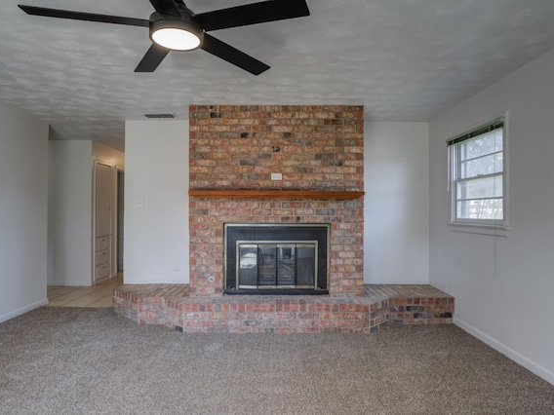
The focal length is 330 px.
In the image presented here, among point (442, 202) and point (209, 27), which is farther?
point (442, 202)

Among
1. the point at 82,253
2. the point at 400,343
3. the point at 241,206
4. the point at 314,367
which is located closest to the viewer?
the point at 314,367

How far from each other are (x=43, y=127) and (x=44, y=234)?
1.38 meters

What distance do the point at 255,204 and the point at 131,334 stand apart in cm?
182

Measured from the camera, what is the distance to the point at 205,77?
294cm

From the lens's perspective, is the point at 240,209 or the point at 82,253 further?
the point at 82,253

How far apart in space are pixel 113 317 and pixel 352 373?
2763 mm

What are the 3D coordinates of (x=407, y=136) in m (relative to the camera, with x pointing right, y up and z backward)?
(1.68, 0.91, -4.32)

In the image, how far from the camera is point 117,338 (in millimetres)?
3201

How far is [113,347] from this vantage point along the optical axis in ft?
9.82

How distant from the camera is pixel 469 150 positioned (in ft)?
11.7

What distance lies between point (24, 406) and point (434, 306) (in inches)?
144

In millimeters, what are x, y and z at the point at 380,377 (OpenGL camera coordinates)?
(772, -1267, -2490)

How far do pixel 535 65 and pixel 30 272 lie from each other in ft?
18.3

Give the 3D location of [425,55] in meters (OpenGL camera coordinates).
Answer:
(1.11, 1.14, -2.51)

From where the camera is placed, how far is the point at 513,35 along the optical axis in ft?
7.31

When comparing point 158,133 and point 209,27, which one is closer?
point 209,27

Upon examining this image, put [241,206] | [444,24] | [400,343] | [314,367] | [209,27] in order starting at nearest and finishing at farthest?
[209,27]
[444,24]
[314,367]
[400,343]
[241,206]

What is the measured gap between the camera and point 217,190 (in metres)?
3.62

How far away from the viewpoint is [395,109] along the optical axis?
379cm

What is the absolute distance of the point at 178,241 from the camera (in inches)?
169

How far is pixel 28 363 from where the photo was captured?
266 centimetres

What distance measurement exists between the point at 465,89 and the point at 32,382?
4.36 metres
